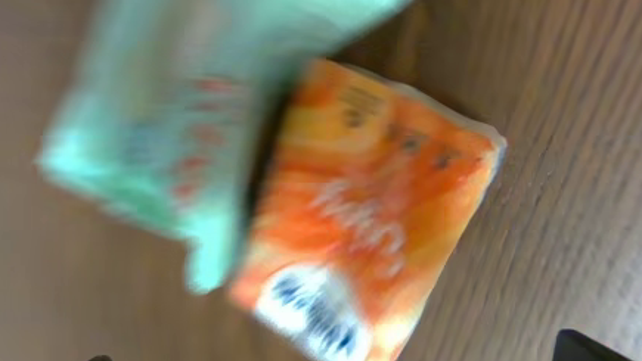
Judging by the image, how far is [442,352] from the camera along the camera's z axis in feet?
0.501

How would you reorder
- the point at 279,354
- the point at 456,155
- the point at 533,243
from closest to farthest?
the point at 456,155 → the point at 533,243 → the point at 279,354

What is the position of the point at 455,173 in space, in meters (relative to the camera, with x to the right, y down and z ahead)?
(0.032, -0.002, 0.113)

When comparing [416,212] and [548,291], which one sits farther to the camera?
[548,291]

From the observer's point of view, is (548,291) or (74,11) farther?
(74,11)

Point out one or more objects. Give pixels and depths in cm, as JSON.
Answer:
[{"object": "orange packet", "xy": [362, 235], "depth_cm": 12.5}, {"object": "mint packet", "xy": [208, 109], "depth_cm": 13.0}]

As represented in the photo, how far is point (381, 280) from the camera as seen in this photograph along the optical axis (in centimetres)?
12.3

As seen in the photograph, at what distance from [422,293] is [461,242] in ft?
0.105

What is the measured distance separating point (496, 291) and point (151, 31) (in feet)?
0.410

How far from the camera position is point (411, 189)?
0.118 metres

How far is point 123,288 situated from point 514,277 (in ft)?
0.492

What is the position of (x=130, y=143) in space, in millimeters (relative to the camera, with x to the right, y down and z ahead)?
(-56, -11, 142)

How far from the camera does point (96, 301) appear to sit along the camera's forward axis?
201mm

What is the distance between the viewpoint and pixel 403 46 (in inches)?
5.55

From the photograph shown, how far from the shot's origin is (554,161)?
0.434ft

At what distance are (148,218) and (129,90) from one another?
40 mm

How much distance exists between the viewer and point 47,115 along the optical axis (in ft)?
0.630

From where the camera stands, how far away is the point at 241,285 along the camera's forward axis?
0.144m
